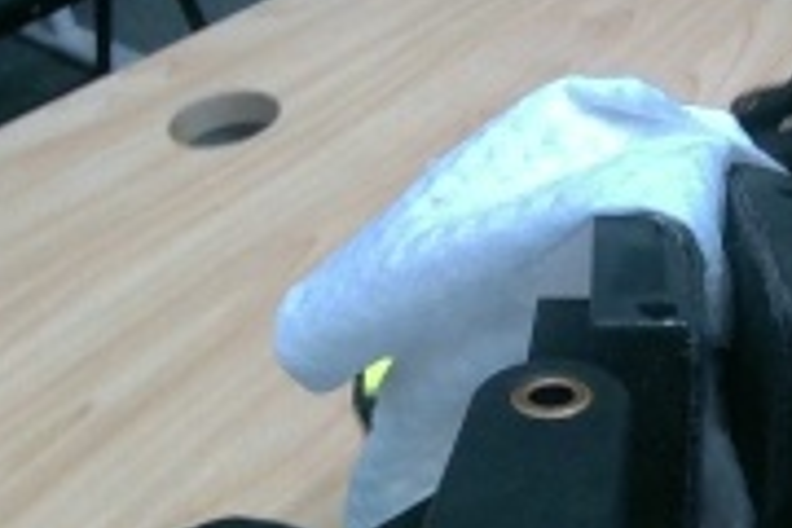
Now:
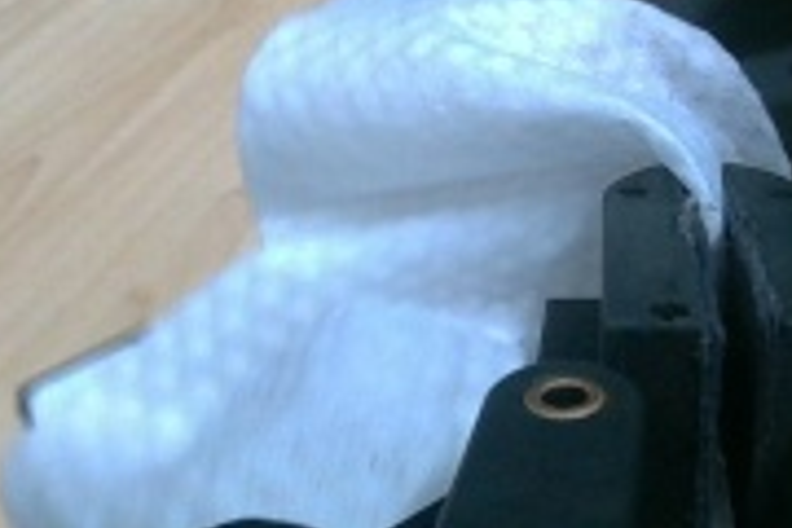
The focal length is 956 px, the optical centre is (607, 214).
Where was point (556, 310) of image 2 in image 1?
on the gripper
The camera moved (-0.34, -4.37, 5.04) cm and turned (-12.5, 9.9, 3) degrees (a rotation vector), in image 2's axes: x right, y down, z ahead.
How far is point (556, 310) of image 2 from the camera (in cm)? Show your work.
Same point in image 1: it moves with the camera, so can't triangulate
Estimated depth: about 9.1 cm
